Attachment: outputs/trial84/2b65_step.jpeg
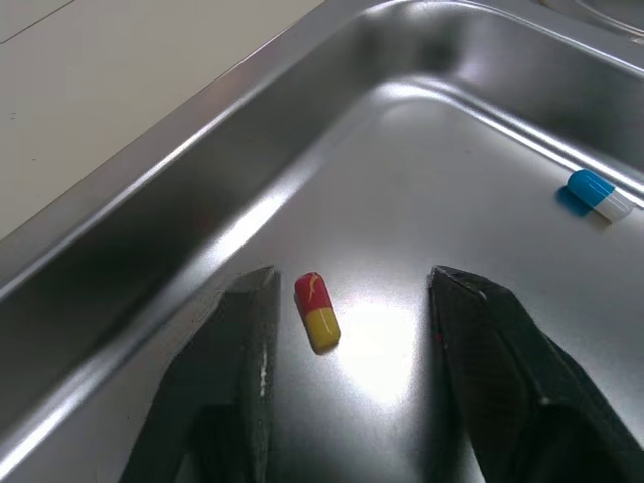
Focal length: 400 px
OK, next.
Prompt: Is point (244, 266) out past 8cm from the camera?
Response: yes

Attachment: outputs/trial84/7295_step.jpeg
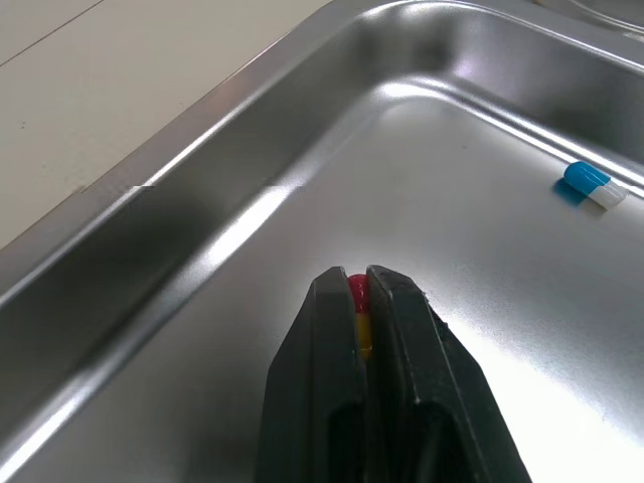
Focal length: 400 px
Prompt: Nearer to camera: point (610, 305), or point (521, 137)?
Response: point (610, 305)

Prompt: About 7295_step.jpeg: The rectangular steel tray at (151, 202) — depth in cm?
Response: 10.1

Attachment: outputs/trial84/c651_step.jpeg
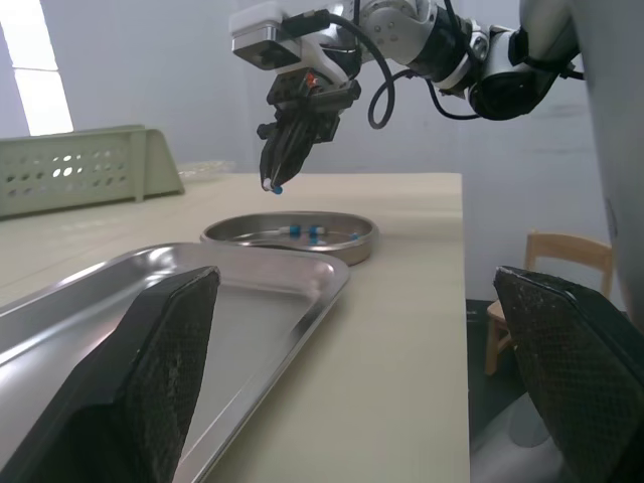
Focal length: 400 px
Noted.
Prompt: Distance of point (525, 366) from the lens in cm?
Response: 8.6

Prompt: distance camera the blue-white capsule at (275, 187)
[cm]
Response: 39.0

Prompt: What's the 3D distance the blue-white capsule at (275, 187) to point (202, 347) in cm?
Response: 31.4

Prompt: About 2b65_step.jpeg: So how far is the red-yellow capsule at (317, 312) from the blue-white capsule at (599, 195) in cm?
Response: 8.3

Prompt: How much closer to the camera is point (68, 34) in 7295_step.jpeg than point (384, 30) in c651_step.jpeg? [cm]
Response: 18.2

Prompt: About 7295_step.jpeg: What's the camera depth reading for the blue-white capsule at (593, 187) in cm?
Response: 11.5

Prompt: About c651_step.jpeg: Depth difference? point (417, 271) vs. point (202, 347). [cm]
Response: 25.3

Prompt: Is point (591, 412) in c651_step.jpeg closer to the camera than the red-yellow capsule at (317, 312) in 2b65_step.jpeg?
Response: yes

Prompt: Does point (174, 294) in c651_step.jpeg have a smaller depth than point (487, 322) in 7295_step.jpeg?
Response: yes

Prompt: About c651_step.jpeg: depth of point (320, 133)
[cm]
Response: 37.7

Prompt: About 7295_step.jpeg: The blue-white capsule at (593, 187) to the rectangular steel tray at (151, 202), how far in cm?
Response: 12.4

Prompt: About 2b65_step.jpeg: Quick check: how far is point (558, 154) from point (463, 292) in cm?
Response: 6.7

